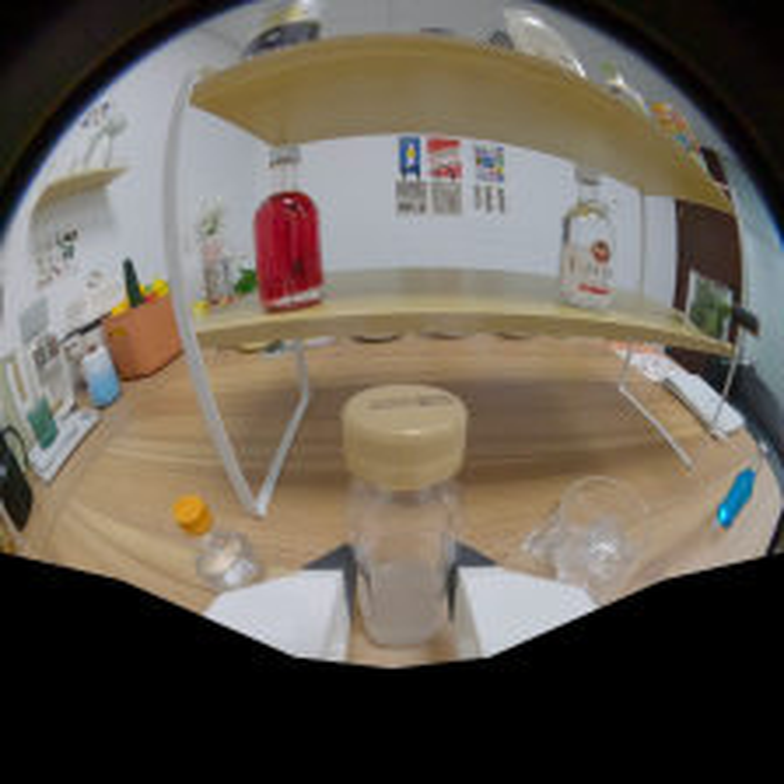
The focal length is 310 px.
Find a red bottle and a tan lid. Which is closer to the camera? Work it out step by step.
Red bottle: pixel (288, 232), depth: about 13.6 cm
Tan lid: pixel (397, 435), depth: about 7.5 cm
Compare the depths: 7.5 < 13.6
Closer: tan lid
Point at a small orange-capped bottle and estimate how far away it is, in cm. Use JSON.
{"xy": [225, 558], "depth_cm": 11.6}
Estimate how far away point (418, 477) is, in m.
0.079
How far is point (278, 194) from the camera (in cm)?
13.1
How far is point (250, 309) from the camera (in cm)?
17.4
